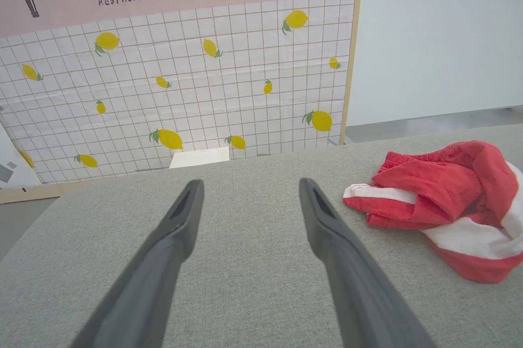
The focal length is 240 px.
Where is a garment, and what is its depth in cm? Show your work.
Position in the image: (449, 192)
Opposite edges: (427, 237), (480, 141)
Apparent size = sqrt((480 - 427)^2 + (237 - 141)^2) = 110 px
Physical size ≈ 10.7 cm
Distance = focal length * physical size / apparent size = 240 * 10.7 / 110 = 23.3 cm
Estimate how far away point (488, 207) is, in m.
0.21
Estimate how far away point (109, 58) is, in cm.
76.3
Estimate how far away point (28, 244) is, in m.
0.33
